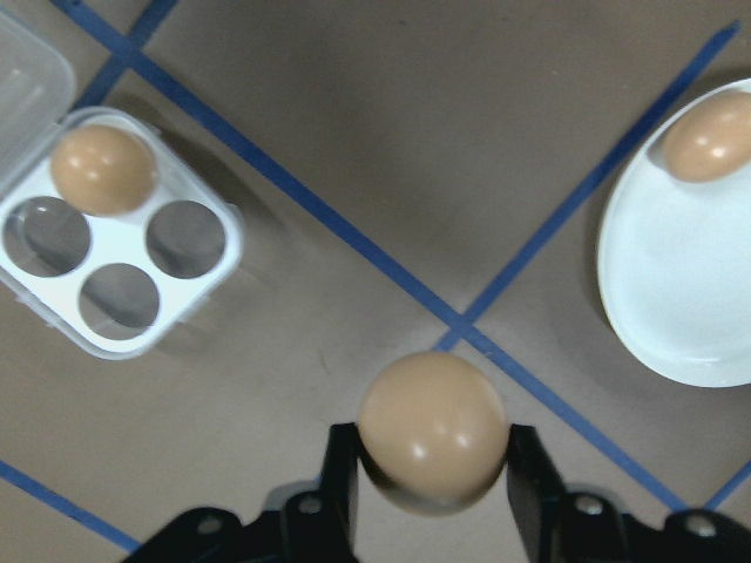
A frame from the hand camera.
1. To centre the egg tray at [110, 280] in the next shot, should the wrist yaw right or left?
left
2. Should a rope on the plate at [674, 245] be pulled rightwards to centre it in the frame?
no
